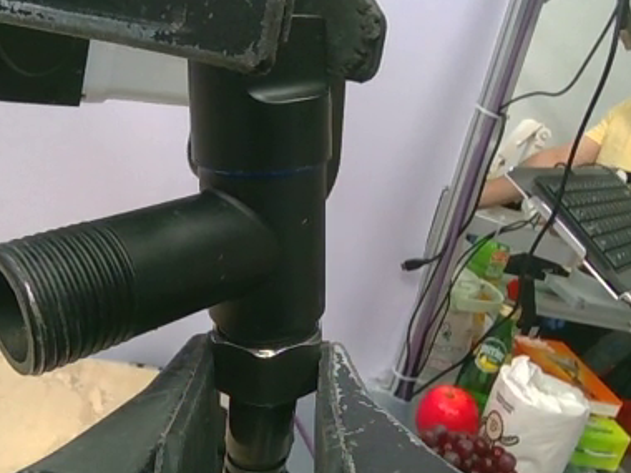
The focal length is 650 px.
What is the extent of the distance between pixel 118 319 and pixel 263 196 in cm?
3.3

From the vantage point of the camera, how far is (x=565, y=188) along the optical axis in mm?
692

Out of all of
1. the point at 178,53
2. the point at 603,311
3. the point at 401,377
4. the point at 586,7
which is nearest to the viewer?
the point at 178,53

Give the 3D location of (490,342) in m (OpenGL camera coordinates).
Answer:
(0.228, -0.139, -0.848)

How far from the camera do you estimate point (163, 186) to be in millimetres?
826

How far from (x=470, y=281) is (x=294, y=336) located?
86.3 centimetres

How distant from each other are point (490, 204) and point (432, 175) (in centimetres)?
10.4

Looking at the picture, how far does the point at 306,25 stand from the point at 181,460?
75mm

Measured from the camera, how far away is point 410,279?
2.971 feet

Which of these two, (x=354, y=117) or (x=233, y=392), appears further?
(x=354, y=117)

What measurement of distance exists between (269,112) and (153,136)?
72.6 cm

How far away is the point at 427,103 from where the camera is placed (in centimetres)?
82.7

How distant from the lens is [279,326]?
0.127 metres

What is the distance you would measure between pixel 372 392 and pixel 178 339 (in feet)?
0.933

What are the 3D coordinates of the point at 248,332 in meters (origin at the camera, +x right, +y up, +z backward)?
(-0.013, -0.019, -0.127)

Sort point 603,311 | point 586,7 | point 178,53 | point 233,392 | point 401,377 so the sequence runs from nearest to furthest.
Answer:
point 178,53 → point 233,392 → point 401,377 → point 603,311 → point 586,7

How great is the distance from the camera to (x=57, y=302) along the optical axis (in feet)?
0.319

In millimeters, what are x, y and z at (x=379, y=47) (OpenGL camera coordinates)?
(12, 35, -120)

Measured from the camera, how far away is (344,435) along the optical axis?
3.46 inches

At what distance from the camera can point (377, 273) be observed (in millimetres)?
896

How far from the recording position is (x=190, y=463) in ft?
0.314

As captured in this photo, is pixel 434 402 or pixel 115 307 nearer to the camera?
pixel 115 307

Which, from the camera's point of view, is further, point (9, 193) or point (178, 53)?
point (9, 193)
